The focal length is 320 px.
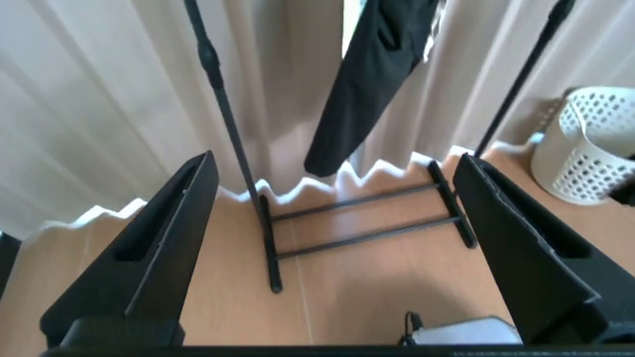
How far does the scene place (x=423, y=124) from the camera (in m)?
1.293

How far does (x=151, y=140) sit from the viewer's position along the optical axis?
105.9cm

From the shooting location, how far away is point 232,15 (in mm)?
787

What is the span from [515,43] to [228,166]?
107.5cm

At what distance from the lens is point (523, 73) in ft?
2.630

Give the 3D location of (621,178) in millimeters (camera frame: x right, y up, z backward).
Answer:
(1069, 7, -1114)

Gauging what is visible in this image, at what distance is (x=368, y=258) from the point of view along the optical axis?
4.066 feet

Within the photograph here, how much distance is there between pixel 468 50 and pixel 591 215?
892 millimetres

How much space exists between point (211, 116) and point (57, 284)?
0.928 meters

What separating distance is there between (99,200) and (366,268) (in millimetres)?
1120

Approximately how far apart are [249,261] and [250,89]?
0.655 meters

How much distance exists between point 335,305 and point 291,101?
28.41 inches

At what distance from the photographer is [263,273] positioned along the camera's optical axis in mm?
1226

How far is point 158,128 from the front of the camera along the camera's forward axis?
1.030 metres

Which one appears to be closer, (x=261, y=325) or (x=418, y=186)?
(x=261, y=325)

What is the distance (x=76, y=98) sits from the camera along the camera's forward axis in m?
0.918

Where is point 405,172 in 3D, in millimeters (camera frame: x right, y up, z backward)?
(412, 39, -1471)

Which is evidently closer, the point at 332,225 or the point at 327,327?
the point at 327,327

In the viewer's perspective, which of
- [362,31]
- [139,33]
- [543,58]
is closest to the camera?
[362,31]

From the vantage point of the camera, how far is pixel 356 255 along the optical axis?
4.100 feet

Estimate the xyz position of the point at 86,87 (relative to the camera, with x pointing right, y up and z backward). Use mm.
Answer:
(-636, 260, -894)

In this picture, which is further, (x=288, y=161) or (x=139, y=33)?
(x=288, y=161)

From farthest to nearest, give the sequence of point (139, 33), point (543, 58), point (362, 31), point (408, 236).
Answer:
point (408, 236)
point (543, 58)
point (139, 33)
point (362, 31)
